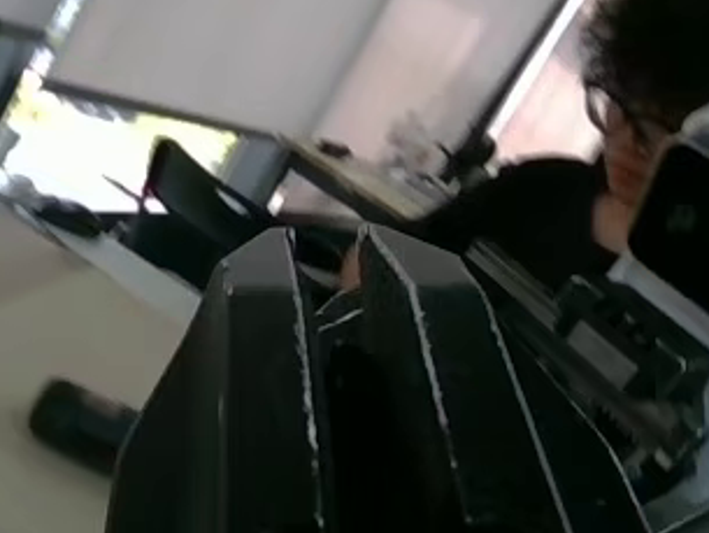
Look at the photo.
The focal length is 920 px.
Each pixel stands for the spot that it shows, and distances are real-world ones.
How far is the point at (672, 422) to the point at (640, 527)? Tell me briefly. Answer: Close to 181 mm.
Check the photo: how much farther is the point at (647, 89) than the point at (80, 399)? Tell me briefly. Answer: Around 378 mm deeper.
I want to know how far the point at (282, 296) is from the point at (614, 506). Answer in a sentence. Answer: That's roughly 28 mm.
